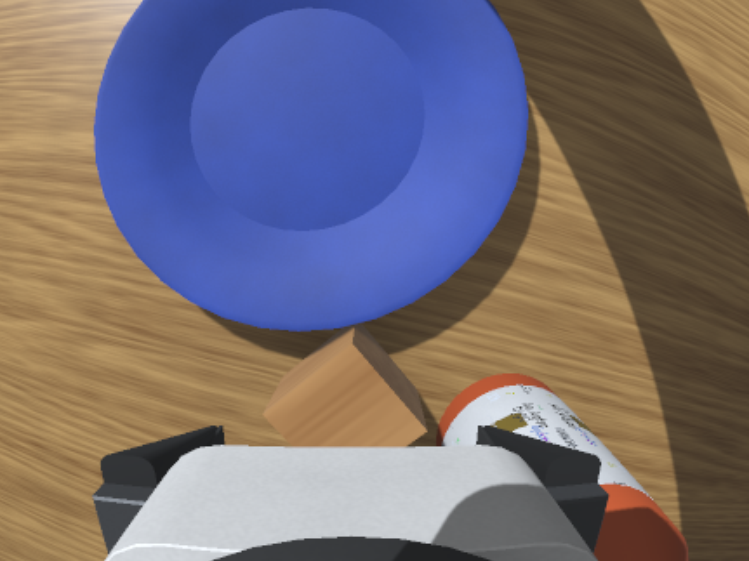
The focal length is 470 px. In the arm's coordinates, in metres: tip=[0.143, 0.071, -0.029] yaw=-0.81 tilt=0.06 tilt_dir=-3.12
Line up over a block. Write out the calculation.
Block: pixel (346, 396)
Where the gripper would land: (355, 396)
Gap right in the picture ~ -0.003 m
Gap up in the picture ~ 0.000 m
Picture right, in the arm's axes = (cos(yaw), sin(yaw)) = (cos(-0.81), sin(-0.81)) = (0.689, -0.724)
Picture up, in the arm's axes = (-sin(yaw), cos(yaw)) = (0.724, 0.689)
Move = gap right * picture right + gap up * picture up = -0.003 * (0.689, -0.724) + 0.000 * (0.724, 0.689) = (-0.002, 0.002) m
Target = tip + move = (0.143, 0.071) + (-0.002, 0.002) = (0.141, 0.073) m
Distance to move = sqrt((-0.002)**2 + 0.002**2) = 0.003 m
Lined up already (within 0.02 m)? 0.003 < 0.02, so yes
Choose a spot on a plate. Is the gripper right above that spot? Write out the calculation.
Plate: pixel (310, 125)
Where the gripper would land: (355, 396)
Gap right in the picture ~ -0.019 m
Gap up in the picture ~ 0.095 m
Picture right, in the arm's axes = (cos(yaw), sin(yaw)) = (cos(-0.81), sin(-0.81)) = (0.689, -0.724)
Picture up, in the arm's axes = (-sin(yaw), cos(yaw)) = (0.724, 0.689)
Move = gap right * picture right + gap up * picture up = -0.019 * (0.689, -0.724) + 0.095 * (0.724, 0.689) = (0.056, 0.079) m
Target = tip + move = (0.143, 0.071) + (0.056, 0.079) = (0.199, 0.150) m
Distance to move = sqrt(0.056**2 + 0.079**2) = 0.097 m
Lined up (within 0.02 m)? 0.097 >= 0.02, so no
